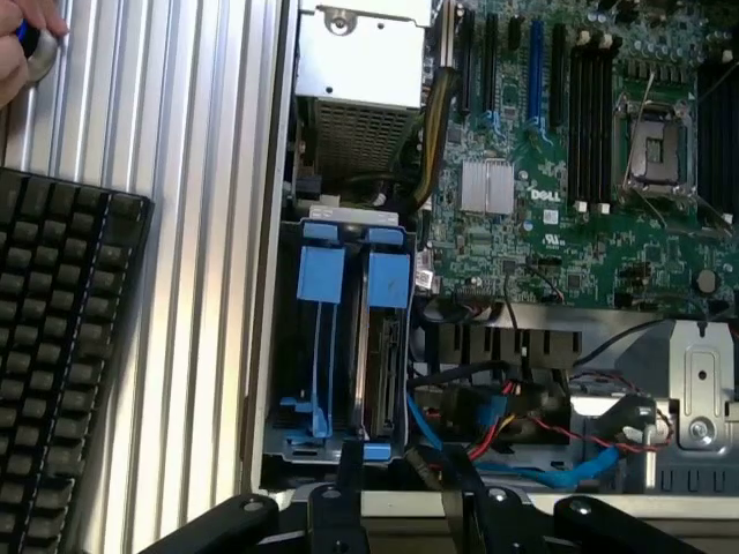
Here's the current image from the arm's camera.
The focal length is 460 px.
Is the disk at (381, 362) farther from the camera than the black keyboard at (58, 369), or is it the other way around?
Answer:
the black keyboard
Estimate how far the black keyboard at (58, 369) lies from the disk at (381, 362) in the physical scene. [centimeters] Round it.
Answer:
25 cm
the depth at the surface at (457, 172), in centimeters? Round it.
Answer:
37 cm
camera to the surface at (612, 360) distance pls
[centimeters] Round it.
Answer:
37 cm
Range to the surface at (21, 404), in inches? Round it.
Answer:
12 in
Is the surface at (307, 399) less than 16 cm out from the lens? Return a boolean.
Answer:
false
